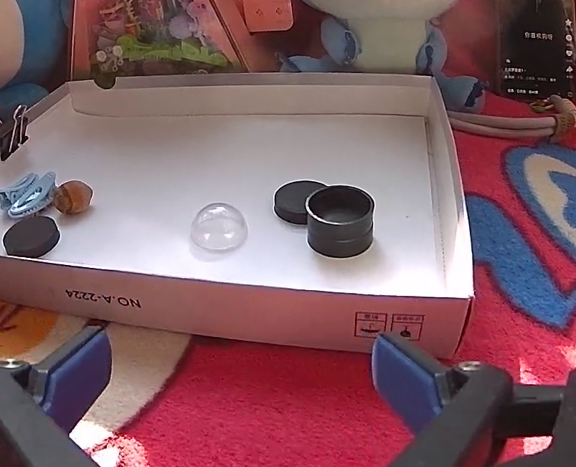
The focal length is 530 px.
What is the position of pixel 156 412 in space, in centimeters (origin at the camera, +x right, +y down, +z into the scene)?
(-5.0, 7.1, 19.7)

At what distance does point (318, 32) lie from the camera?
0.41 meters

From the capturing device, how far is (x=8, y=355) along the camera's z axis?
0.712 ft

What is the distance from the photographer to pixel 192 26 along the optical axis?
1.290ft

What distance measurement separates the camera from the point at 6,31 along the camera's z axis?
386mm

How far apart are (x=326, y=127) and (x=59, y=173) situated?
19.2 centimetres

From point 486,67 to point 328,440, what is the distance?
35.6 centimetres

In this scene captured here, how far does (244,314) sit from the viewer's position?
21.2 centimetres

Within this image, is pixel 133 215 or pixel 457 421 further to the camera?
pixel 133 215

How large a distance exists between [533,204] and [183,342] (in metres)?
0.21

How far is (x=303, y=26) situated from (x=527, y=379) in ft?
1.05

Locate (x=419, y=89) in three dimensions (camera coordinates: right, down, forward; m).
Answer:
(0.096, -0.103, 0.370)

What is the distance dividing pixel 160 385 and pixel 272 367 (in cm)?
4.7

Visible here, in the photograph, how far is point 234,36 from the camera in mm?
394

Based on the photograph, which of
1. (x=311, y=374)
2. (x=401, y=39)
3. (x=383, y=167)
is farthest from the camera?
(x=401, y=39)

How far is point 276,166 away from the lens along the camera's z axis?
33.7 centimetres

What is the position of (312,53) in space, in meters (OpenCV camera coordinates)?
(0.021, -0.145, 0.415)

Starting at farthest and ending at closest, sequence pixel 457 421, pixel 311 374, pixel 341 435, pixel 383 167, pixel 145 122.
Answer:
pixel 145 122 > pixel 383 167 > pixel 311 374 > pixel 341 435 > pixel 457 421

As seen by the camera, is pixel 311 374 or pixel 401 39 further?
pixel 401 39

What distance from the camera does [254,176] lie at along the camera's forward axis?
329 mm

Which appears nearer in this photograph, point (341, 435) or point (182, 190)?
point (341, 435)

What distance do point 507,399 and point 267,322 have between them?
0.444 feet

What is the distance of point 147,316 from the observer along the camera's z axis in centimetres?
22.3
